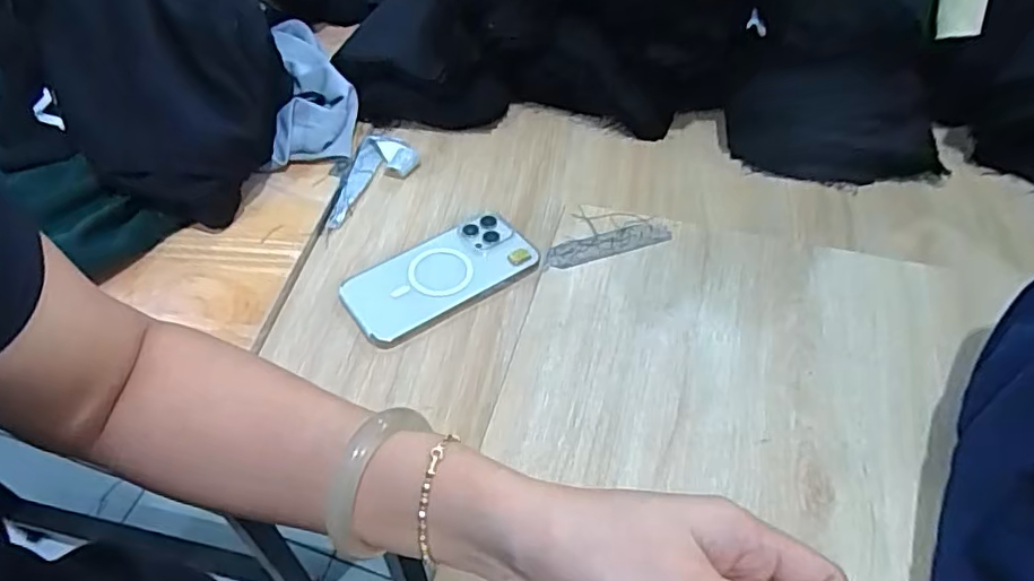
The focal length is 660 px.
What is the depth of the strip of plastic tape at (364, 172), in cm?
64.1
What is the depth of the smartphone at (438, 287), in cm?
55.2
